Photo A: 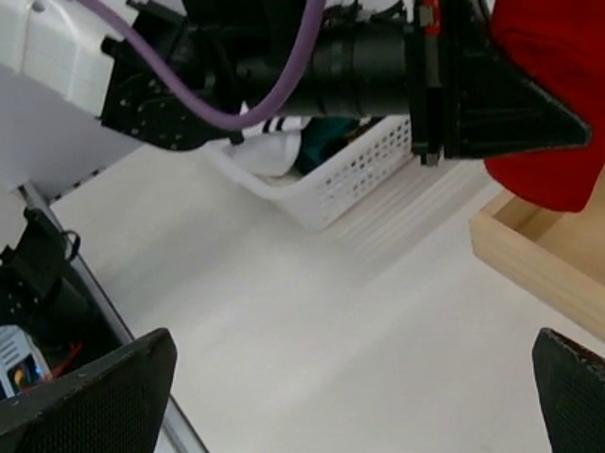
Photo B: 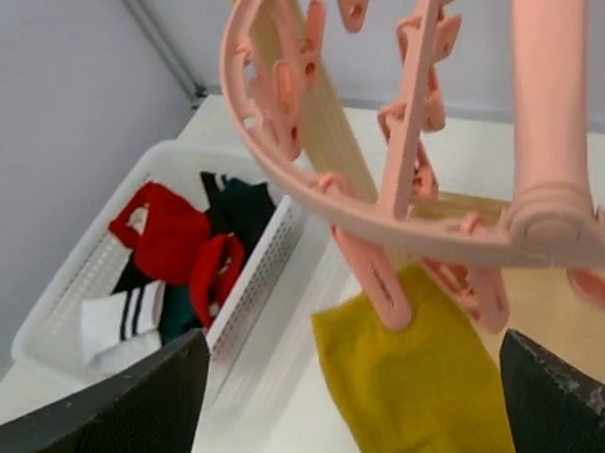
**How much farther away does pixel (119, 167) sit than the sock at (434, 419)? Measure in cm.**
Subtracting the depth of the sock at (434, 419) from that of pixel (119, 167) gives 76.8cm.

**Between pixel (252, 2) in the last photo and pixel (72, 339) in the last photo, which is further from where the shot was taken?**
Between pixel (252, 2) in the last photo and pixel (72, 339) in the last photo, the one that lies farther from the camera is pixel (72, 339) in the last photo.

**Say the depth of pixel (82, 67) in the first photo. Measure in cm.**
The z-distance from the camera to pixel (82, 67) in the first photo is 35.5cm.

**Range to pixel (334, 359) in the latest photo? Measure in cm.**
The distance between the camera and pixel (334, 359) in the latest photo comes out to 27.0cm.

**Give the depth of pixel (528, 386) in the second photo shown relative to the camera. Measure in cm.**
The distance between the camera and pixel (528, 386) in the second photo shown comes out to 11.8cm.

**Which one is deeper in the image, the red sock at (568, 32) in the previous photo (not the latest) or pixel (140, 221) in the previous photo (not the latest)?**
Ranking pixel (140, 221) in the previous photo (not the latest) and the red sock at (568, 32) in the previous photo (not the latest) by depth, the farther comes out as pixel (140, 221) in the previous photo (not the latest).

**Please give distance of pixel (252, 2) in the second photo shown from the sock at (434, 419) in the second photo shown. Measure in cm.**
The distance of pixel (252, 2) in the second photo shown from the sock at (434, 419) in the second photo shown is about 24.4cm.

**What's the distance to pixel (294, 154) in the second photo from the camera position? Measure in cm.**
The depth at pixel (294, 154) in the second photo is 30.3cm.

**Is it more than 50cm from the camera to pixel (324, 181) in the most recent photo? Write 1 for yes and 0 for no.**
0

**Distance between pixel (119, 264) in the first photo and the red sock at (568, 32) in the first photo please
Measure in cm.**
Pixel (119, 264) in the first photo and the red sock at (568, 32) in the first photo are 54.2cm apart.

